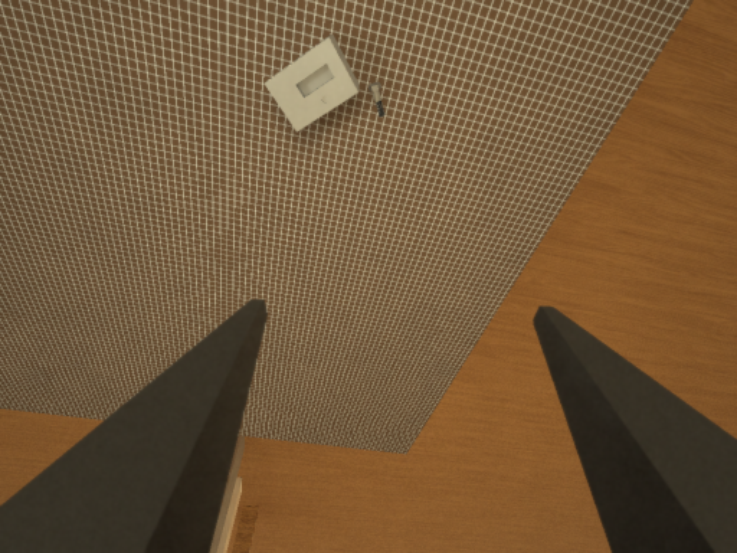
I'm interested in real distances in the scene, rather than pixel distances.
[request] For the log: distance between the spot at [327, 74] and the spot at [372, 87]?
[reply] approx. 2 inches
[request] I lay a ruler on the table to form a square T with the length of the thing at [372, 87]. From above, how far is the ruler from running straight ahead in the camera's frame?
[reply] approx. 74°
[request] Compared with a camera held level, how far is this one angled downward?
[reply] approx. 52°
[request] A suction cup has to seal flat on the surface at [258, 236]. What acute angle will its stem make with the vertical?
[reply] approx. 0°
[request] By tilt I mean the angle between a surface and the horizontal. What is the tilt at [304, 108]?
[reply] approx. 0°
